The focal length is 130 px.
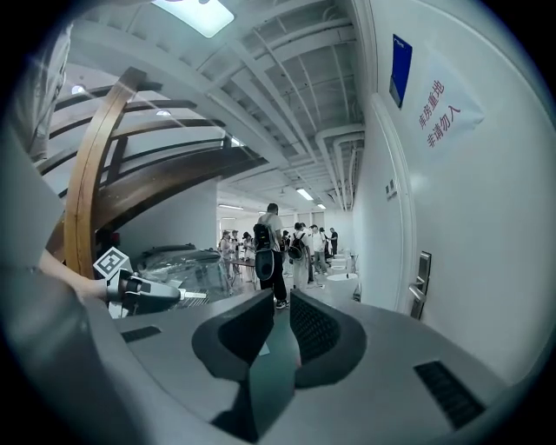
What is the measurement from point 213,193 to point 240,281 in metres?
2.72

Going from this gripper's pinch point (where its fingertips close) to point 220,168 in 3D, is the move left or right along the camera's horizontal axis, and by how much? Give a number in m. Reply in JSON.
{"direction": "left", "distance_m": 0.587}

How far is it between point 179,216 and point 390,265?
2809 millimetres

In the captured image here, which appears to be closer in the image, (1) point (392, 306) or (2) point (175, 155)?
(1) point (392, 306)

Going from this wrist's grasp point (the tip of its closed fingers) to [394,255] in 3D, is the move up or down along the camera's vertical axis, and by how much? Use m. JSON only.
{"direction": "down", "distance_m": 0.140}

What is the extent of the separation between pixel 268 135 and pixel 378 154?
4.436 feet

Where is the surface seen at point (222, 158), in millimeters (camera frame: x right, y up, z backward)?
(-586, 683, -1194)

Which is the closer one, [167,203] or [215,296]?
[215,296]

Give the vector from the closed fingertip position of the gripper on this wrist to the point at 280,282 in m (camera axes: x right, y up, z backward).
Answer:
(0.006, -0.864, -1.886)

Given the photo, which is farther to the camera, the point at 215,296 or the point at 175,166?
the point at 215,296

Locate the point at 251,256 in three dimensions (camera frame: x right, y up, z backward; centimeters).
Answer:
(-83.8, -91.8, -372.2)

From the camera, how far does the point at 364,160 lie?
1423mm

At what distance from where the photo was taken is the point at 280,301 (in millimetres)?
2010

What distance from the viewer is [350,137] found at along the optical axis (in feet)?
3.90

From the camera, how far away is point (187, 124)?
2.535 feet

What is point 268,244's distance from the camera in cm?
196.5

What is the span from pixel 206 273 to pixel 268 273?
1089 mm

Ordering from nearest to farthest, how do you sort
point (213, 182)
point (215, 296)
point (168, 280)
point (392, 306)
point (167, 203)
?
1. point (392, 306)
2. point (168, 280)
3. point (215, 296)
4. point (167, 203)
5. point (213, 182)

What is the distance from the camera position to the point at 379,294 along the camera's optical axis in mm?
975

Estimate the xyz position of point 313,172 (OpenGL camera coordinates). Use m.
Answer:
(0.762, 1.224, -2.863)

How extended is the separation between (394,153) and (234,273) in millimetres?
4548

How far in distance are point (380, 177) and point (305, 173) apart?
7.145 ft

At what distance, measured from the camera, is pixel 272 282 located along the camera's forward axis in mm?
1984

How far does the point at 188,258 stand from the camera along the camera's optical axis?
876 mm

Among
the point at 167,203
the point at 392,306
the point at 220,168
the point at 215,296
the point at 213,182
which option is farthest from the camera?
the point at 213,182

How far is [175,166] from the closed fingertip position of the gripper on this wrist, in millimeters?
1152

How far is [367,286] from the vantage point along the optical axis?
1782 millimetres
